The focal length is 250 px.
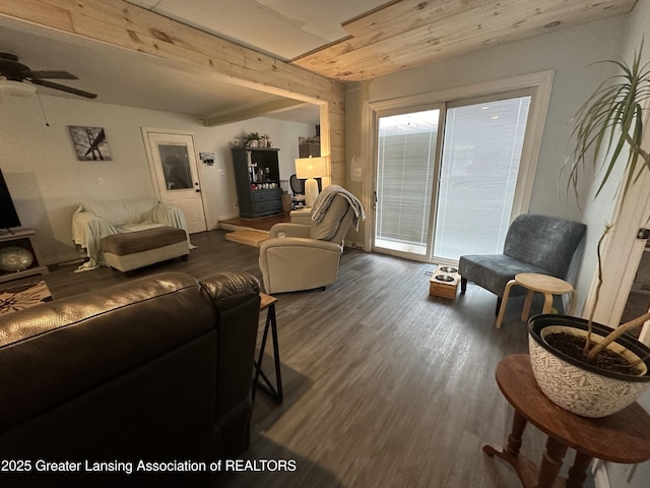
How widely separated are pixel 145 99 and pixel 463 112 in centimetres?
463

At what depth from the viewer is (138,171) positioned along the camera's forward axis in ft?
15.2

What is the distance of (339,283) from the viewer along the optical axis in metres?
2.99

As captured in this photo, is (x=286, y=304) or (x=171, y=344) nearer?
(x=171, y=344)

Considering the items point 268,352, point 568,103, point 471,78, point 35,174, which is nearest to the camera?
point 268,352

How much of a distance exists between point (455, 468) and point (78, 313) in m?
1.54

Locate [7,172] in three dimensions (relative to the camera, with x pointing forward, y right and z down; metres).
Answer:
(3.39, -4.25, -0.96)

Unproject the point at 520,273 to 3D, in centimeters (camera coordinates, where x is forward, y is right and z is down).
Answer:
(211, 163, 25)

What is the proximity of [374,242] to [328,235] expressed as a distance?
59.8 inches

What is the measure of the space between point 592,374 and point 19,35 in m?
4.18

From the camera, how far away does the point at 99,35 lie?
5.32ft

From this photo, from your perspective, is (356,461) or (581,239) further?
(581,239)

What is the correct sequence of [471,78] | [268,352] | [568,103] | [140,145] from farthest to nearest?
[140,145], [471,78], [568,103], [268,352]

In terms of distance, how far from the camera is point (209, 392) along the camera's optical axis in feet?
2.80

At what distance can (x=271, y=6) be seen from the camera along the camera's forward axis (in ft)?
6.15

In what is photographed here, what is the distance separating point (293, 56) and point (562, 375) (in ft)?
10.7

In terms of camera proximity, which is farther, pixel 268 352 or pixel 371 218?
pixel 371 218

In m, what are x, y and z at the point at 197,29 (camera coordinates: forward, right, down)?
(2.07, -1.04, -1.75)

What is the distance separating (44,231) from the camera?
12.1 ft

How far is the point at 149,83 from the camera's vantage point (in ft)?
10.9

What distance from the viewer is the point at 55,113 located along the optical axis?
3658 millimetres

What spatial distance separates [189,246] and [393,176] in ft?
11.4

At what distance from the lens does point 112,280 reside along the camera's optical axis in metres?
3.26
